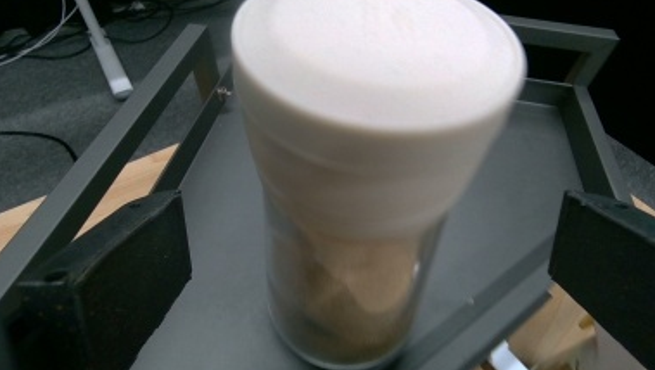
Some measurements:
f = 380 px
Please tell me whether point (118, 7) or point (11, 92) is farther from the camera. -> Point (118, 7) sits farther back.
Please tell me whether point (2, 33) or point (220, 4) is farther from the camera. -> Point (220, 4) sits farther back.
Point (106, 14) closer than 12 ft to the lens? True or false? -> true
